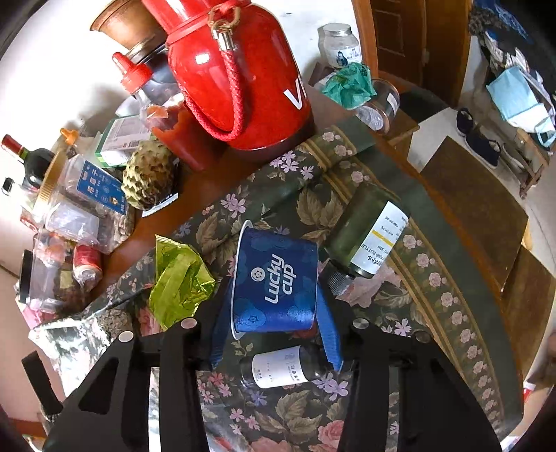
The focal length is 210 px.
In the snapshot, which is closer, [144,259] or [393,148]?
[393,148]

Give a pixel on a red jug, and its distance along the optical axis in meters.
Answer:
(240,70), 0.114 meters

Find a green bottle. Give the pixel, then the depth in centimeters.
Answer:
(368, 231), 11.0 centimeters

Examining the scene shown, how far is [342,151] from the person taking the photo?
171 mm

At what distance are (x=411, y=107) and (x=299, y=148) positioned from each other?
4.214 feet

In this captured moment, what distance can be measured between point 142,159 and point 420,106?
1.440m

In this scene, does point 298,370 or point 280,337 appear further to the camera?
point 280,337

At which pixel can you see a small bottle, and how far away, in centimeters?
(281, 369), 11.5 centimeters

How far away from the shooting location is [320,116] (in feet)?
0.677

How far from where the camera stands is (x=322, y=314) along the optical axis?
0.094 meters

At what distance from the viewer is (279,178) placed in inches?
7.18

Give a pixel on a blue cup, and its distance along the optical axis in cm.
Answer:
(276, 278), 10.6 cm

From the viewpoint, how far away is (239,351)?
152mm

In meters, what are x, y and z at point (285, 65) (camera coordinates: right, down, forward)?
(0.010, -0.126, 0.129)

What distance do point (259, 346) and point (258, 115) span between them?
0.182 m

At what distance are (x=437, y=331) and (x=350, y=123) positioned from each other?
195 mm

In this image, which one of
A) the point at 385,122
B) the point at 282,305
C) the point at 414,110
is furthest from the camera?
the point at 414,110

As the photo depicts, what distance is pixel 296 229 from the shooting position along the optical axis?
17.1 centimetres

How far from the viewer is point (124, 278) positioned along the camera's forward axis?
0.667 feet

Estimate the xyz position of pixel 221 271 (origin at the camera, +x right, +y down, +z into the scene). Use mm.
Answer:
(-45, 37, 182)

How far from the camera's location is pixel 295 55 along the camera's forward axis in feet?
1.341

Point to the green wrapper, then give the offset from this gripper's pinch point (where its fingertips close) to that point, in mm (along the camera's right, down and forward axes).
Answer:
[179, 280], offset (-83, 8, 43)
